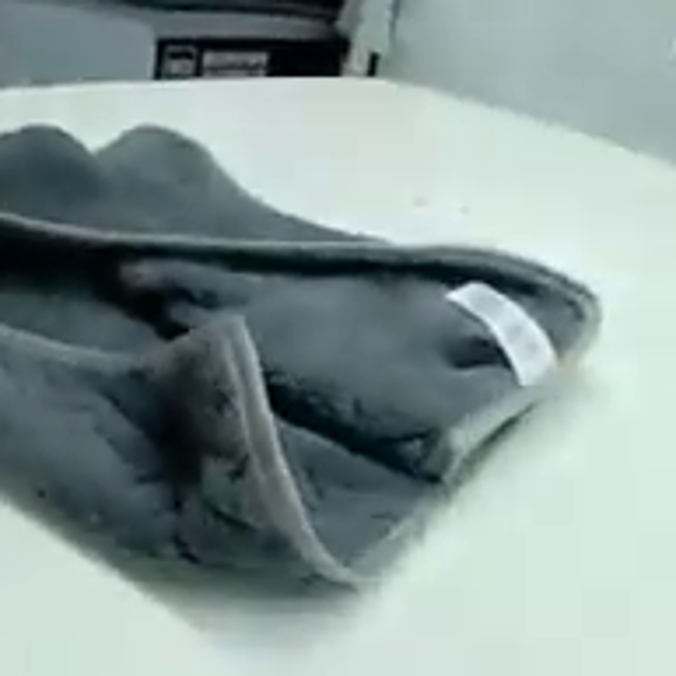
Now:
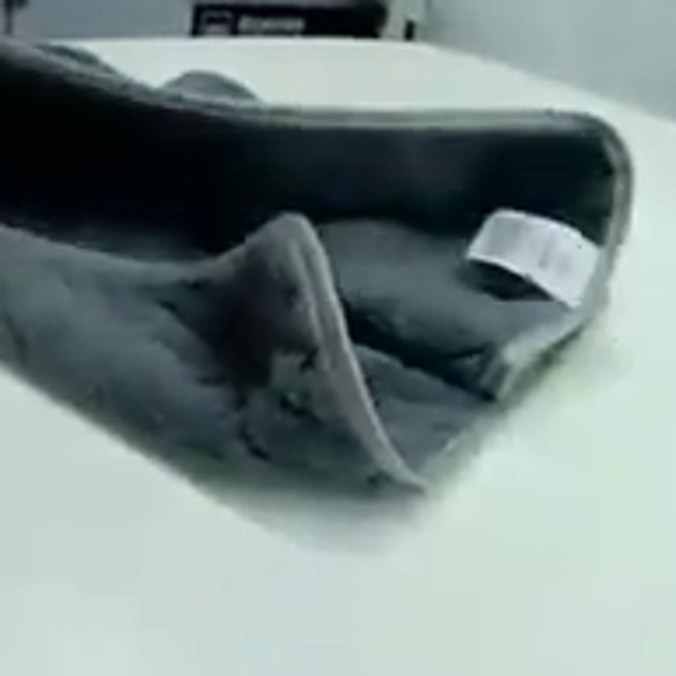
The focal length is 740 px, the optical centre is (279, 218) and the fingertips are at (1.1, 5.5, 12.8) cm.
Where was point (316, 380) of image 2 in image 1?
[246, 489]
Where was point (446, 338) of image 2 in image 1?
[389, 424]
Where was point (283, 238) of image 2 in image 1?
[218, 339]
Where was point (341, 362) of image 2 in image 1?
[271, 468]
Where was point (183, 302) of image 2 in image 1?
[125, 395]
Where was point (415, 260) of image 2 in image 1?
[363, 342]
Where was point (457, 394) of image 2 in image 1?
[400, 479]
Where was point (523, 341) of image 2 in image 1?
[469, 424]
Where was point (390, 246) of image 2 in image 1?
[339, 328]
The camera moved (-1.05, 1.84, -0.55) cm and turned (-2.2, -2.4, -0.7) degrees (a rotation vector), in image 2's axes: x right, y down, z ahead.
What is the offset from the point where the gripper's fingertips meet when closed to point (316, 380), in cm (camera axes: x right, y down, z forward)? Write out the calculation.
Match in image 1: (246, 489)
Lens distortion: too large to triangulate
Estimated depth ≈ 18.5 cm
Right of the camera = (x - centre x) * depth / focal length = (316 - 279) * 18.5 / 740 = 0.9 cm
Down from the camera = (y - centre y) * depth / focal length = (380 - 218) * 18.5 / 740 = 4.0 cm
From the fingertips = (right, down, depth) - fingertips = (0.9, 4.0, 18.5) - (1.1, 5.5, 12.8) = (-0.2, -1.5, 5.7) cm
Would closing now pinch that exact spot? no
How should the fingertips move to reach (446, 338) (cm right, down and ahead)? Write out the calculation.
Match in image 1: (389, 424)
Lens distortion: small
Without the rotation = (389, 424) rotated by (2.2, 2.4, 0.7) degrees = (417, 397)
Shift in y = 397 - 338 = 59 px
Pixels from centre = 397 - 218 = 179 px
Depth = (focal length * move down - pixels from centre * move ahead) / shift = (740 * 1.84 - 179 * (-0.55)) / 59 = (1361.6 - (-98.45)) / 59 = 1460.05 / 59 = 24.7 cm
Right of the camera ≈ 5.7 cm
Down from the camera ≈ 4.1 cm
From the fingertips = (right, down, depth) - fingertips = (5.7, 4.1, 24.7) - (1.1, 5.5, 12.8) = (4.6, -1.4, 11.9) cm
Would closing now pinch that exact spot? no
